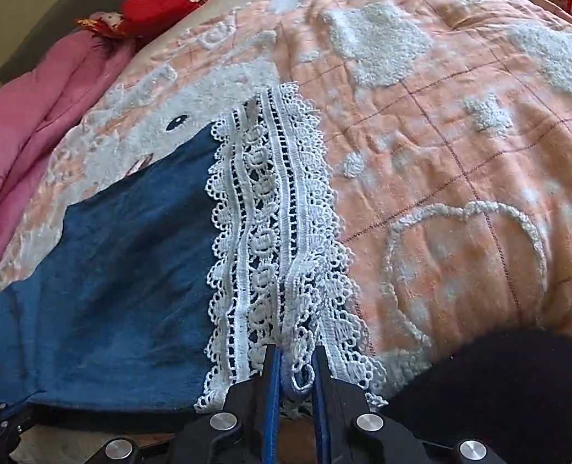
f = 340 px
What is the distance between the camera and the surface at (165,149)? Roughly is fine.
325 millimeters

Give the 3D distance separating the surface at (222,100) and the black cushion at (507,396). Roughly is fine.
333 millimeters

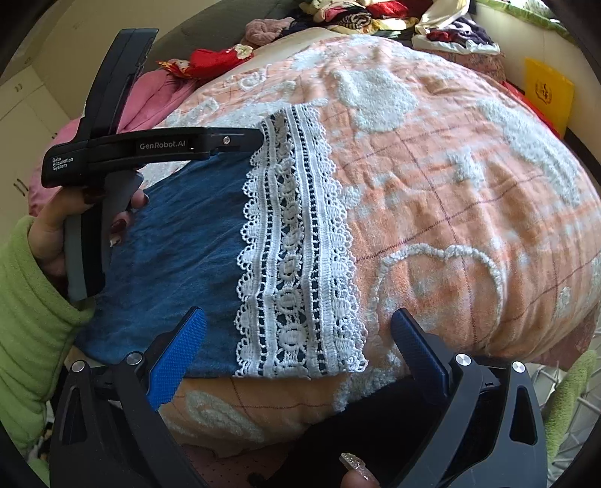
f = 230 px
What is the distance between the camera and the peach bedspread at (469,210)? Roughly is fine.
111 millimeters

Give the 3D distance separating the surface at (110,317) and the pink quilt at (150,101). Roughly is fine.
1016 millimeters

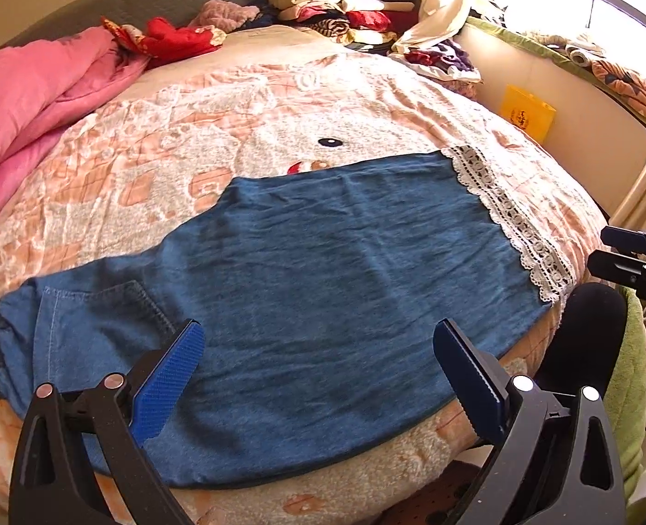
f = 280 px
What is the distance between the camera and the surface at (423,246)? Roughly is fine.
224 millimeters

Give the 3D distance separating the surface at (211,320) and the surface at (488,250). Roughly is fine.
232 millimeters

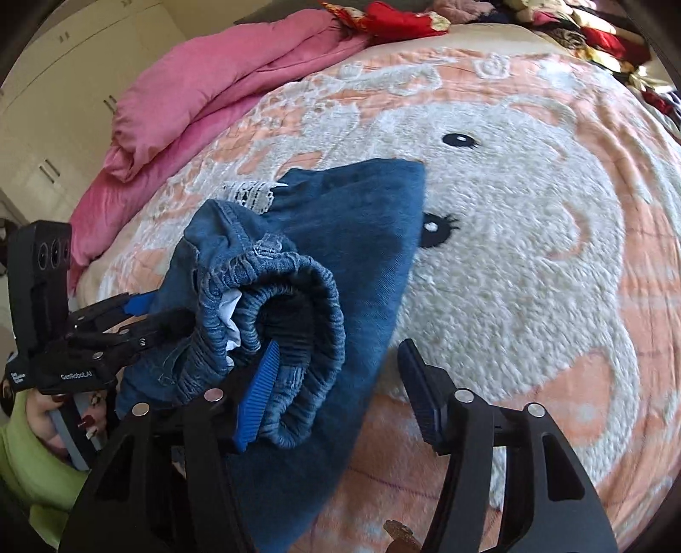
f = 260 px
What is the distance between the camera and the surface at (305,259)? Roughly is fine.
92 millimeters

Give the 3D distance separating the surface at (390,344) and the surface at (204,399). Roughly is fine.
84 millimeters

